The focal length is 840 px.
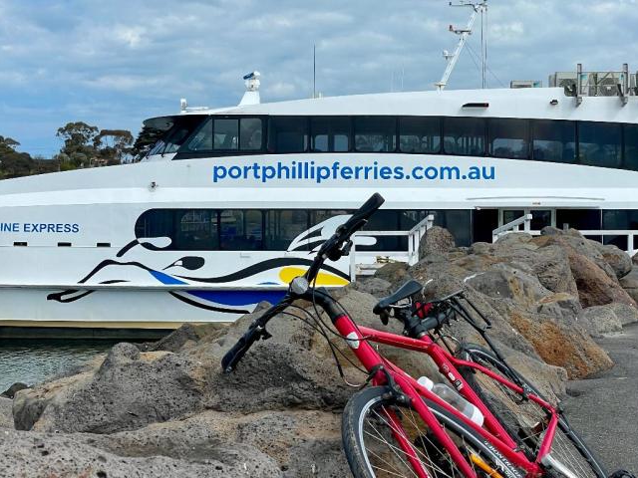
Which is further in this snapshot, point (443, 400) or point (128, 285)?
point (128, 285)

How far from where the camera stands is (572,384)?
20.5 ft

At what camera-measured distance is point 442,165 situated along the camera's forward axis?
1469cm

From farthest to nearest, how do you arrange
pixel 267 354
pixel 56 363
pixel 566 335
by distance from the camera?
pixel 56 363, pixel 566 335, pixel 267 354

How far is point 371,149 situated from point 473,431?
11757mm

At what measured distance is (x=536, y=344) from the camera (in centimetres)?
671

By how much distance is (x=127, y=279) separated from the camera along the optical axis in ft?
45.4

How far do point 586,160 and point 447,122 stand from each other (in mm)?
2648

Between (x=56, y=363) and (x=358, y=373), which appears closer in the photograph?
(x=358, y=373)

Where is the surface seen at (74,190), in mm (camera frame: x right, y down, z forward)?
(-4065, -803, 13964)

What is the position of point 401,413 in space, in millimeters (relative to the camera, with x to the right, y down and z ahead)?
(316, 671, 3243)

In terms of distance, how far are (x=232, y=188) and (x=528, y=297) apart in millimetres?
7120

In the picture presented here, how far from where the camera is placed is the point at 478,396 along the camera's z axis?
12.0 feet

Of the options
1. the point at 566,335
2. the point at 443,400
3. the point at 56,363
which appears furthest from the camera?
the point at 56,363

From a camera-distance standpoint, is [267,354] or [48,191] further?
[48,191]

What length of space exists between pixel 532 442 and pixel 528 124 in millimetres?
11853

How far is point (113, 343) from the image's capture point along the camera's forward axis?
14.1m

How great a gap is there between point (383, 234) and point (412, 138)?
1996 millimetres

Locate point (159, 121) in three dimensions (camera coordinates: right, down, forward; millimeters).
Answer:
(-2859, -2106, 15136)

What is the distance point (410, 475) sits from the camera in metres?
3.28

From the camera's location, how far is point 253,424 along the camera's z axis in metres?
3.53

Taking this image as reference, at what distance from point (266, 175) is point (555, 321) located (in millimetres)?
8078

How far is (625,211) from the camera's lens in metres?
15.2
